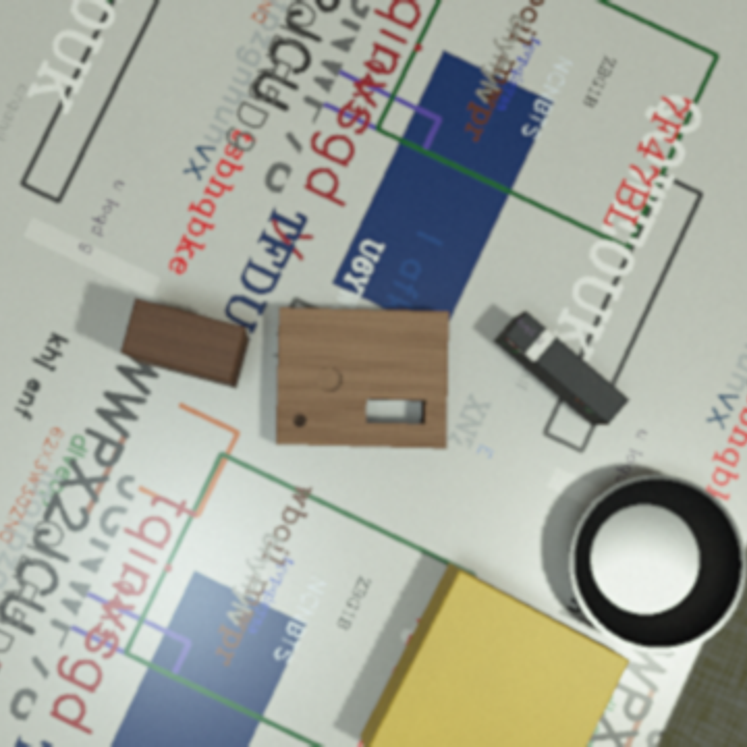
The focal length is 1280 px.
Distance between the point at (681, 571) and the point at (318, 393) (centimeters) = 19
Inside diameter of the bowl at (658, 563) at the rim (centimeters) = 8
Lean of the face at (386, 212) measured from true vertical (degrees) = 90
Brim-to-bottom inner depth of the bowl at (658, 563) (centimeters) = 2
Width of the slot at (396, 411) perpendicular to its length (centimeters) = 1
